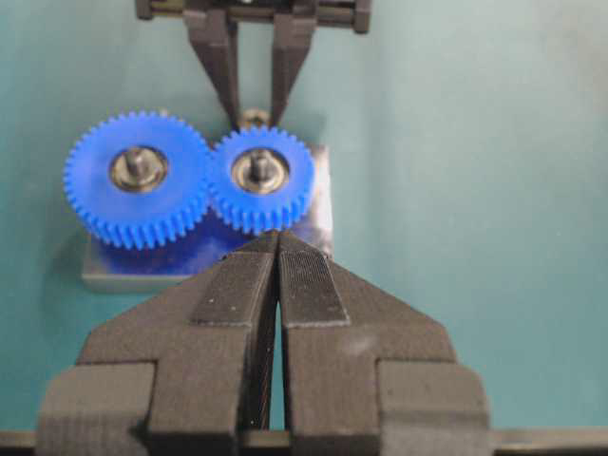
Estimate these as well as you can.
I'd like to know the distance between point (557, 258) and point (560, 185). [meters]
0.056
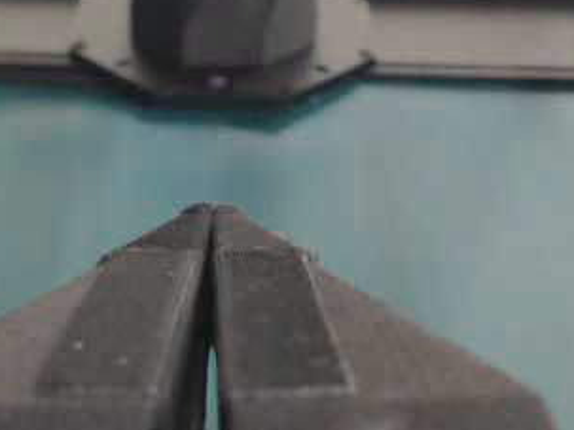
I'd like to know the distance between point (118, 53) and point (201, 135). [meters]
0.091
